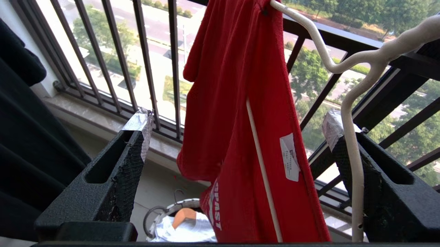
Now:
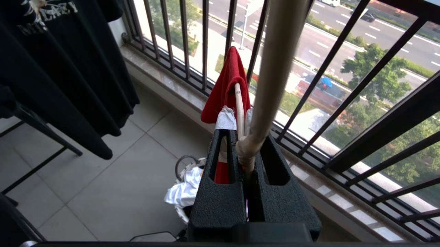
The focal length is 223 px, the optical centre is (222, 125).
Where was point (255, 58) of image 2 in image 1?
hidden
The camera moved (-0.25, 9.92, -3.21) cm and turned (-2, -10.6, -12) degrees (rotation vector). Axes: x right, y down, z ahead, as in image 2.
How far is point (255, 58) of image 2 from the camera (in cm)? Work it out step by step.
Match in image 1: hidden, so can't triangulate
Depth ≈ 91.7 cm
